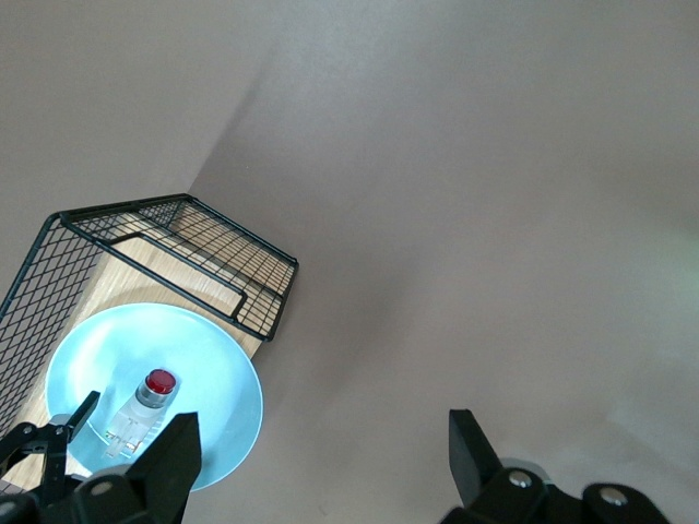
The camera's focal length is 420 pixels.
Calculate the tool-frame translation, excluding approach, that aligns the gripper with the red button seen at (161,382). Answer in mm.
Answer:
left by 152, then down by 66
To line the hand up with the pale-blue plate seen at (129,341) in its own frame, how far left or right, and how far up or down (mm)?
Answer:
left by 178, then down by 29
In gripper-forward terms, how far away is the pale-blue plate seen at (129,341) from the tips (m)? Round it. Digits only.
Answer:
0.20
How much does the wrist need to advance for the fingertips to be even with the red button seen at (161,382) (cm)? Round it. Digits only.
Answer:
19
